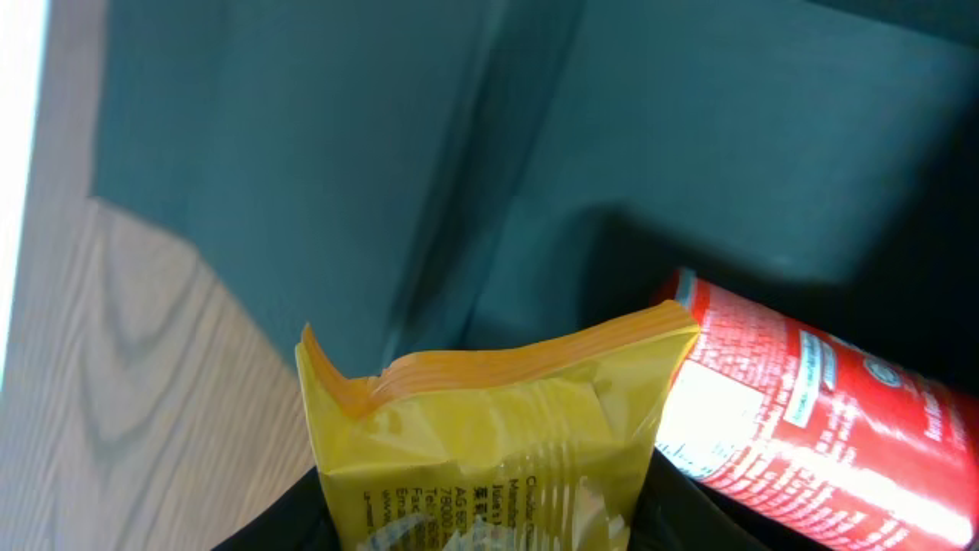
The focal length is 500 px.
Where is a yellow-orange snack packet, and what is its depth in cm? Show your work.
Pixel: (484, 446)
Endpoints: (314, 449), (657, 424)
Apparent size = sqrt((657 - 314)^2 + (449 - 424)^2) = 344 px
True size ≈ 4.8 cm
Distance = focal length * true size / apparent size = 500 * 4.8 / 344 = 7.0 cm
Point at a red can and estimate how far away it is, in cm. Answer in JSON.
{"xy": [831, 438], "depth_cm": 14.2}
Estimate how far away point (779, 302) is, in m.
0.199
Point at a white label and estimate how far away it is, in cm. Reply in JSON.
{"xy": [800, 406], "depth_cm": 14.4}
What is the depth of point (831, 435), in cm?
14.3
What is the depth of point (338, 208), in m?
0.250
